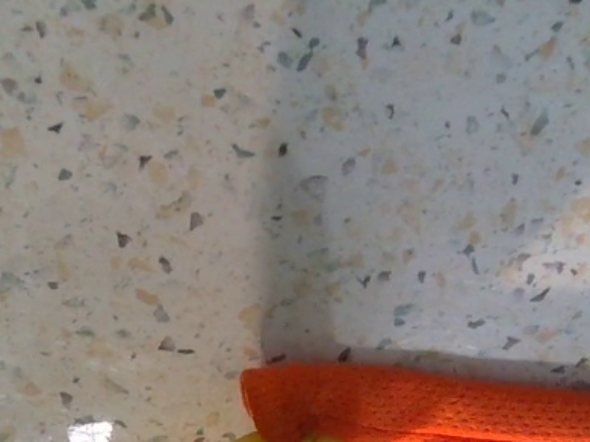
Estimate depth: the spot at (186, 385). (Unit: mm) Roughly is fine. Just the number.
88
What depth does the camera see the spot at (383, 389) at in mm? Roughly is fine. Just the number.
89
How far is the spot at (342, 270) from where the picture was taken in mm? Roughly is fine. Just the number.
86
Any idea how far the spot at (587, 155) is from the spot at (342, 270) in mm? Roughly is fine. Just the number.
39
